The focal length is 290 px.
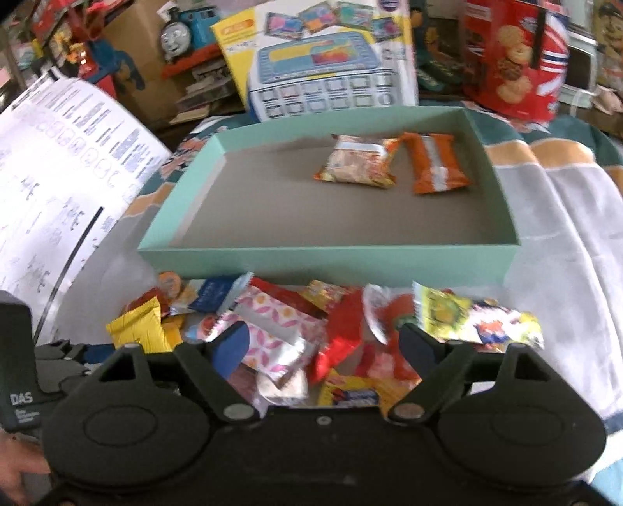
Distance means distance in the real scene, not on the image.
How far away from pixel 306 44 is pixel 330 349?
1.405ft

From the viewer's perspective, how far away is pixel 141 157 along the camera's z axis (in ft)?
1.698

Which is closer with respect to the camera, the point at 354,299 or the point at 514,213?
the point at 354,299

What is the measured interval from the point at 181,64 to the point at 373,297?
2.295 feet

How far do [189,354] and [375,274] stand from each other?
0.179m

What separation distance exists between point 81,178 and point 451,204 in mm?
623

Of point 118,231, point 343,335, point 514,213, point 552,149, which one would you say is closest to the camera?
point 343,335

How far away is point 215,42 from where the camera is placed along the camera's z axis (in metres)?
0.512

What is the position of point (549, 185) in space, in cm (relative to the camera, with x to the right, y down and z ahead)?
(28.1, -8.9, 27.1)

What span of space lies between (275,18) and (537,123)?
1.501ft

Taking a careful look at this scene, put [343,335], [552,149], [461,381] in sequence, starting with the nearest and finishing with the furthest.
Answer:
1. [461,381]
2. [343,335]
3. [552,149]

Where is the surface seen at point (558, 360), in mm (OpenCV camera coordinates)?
(196, 86, 170)

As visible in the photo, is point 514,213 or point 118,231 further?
point 118,231

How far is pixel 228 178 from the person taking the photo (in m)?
0.415

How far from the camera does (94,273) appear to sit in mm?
372

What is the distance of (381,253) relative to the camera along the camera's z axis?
0.214 metres

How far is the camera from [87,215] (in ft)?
1.343

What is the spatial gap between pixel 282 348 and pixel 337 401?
54mm

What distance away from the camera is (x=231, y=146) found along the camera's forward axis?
0.428m

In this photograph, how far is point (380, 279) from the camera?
0.793 feet

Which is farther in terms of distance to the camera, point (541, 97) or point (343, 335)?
point (541, 97)

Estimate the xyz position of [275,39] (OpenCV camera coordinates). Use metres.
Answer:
(-0.073, -0.342, 0.357)

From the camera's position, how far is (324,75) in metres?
0.406
